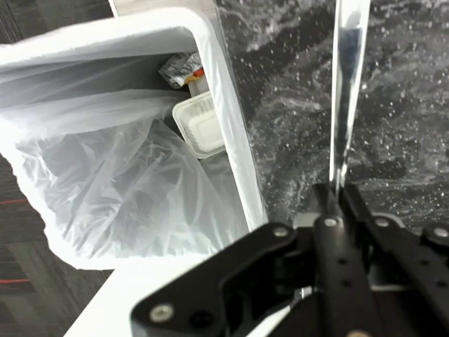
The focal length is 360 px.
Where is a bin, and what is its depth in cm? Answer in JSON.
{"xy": [131, 201], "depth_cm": 67.1}
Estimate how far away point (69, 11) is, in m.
1.177
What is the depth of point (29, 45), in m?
0.461
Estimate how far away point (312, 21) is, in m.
0.248
